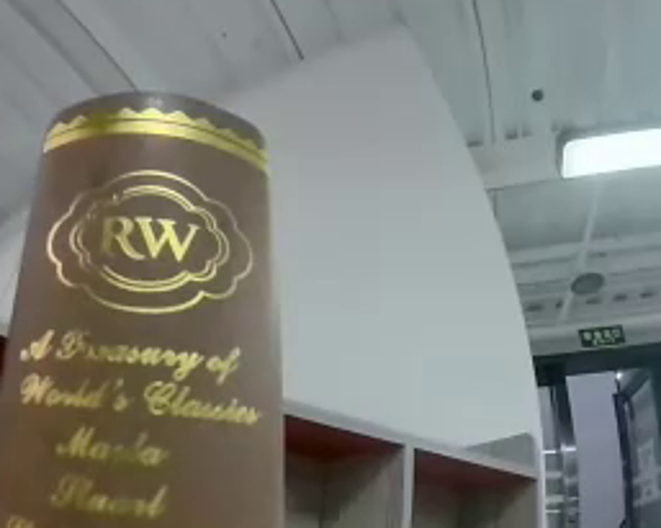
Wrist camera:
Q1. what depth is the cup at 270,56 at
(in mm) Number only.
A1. No cup in view

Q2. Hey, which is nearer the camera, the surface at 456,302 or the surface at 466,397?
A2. surface at 466,397

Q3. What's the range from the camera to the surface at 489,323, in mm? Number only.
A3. 793

